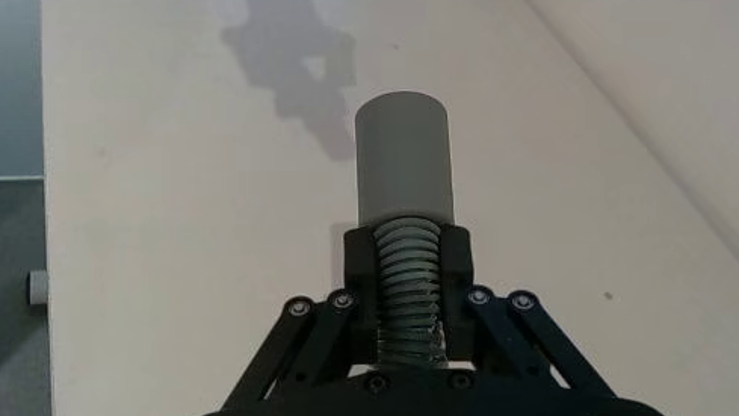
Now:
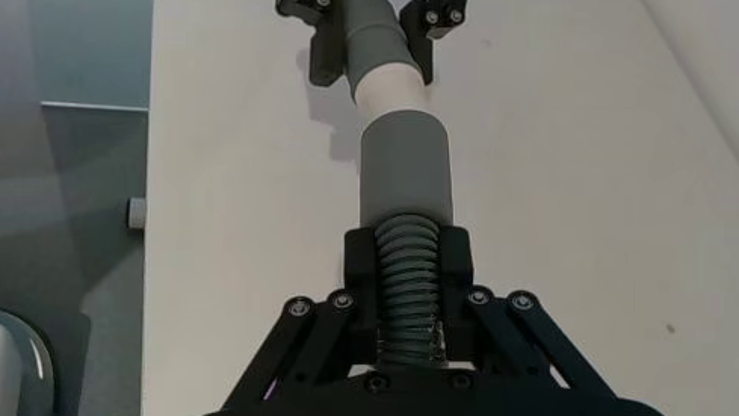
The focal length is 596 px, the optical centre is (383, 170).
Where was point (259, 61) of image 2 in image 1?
[166, 74]
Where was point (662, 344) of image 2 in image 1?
[602, 306]
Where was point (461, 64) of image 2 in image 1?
[373, 67]
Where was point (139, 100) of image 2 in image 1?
[33, 168]
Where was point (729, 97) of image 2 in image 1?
[622, 84]
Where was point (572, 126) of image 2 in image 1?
[486, 117]
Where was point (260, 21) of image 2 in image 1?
[164, 37]
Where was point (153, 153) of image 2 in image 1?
[57, 169]
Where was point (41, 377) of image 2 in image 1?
out of view
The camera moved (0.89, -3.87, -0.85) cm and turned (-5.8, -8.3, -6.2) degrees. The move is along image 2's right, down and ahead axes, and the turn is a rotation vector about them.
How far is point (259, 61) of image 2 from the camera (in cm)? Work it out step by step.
In image 1: (166, 74)
Lens distortion: small
Corrected for the turn = (166, 74) rotated by (5.8, 8.3, 6.2) degrees = (270, -2)
Shift in y = -2 - 61 = -63 px
Pixels from centre = -2 - 170 = -172 px
Depth = (focal length * move down - pixels from centre * move ahead) / shift = (596 * (-3.87) - (-172) * (-0.85)) / (-63) = (-2306.52 - 146.2) / (-63) = -2452.72 / (-63) = 38.9 cm
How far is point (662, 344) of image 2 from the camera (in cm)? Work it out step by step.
In image 1: (602, 306)
Lens distortion: small
Corrected for the turn = (602, 306) rotated by (5.8, 8.3, 6.2) degrees = (686, 279)
Shift in y = 279 - 344 = -65 px
Pixels from centre = 279 - 170 = 109 px
Depth = (focal length * move down - pixels from centre * move ahead) / shift = (596 * (-3.87) - 109 * (-0.85)) / (-65) = (-2306.52 - (-92.65)) / (-65) = -2213.87 / (-65) = 34.1 cm
